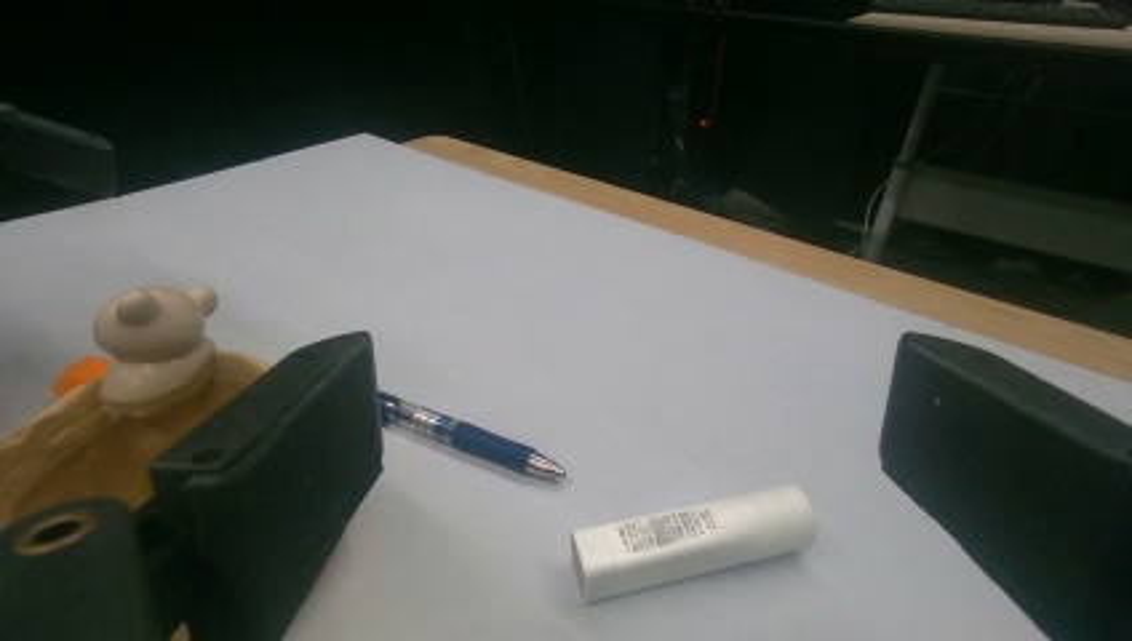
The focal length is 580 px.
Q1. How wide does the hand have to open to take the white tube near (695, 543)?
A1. 2.4 cm

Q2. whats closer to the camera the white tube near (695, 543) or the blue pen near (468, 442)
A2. The white tube

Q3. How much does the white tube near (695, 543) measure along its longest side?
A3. 9.1 cm

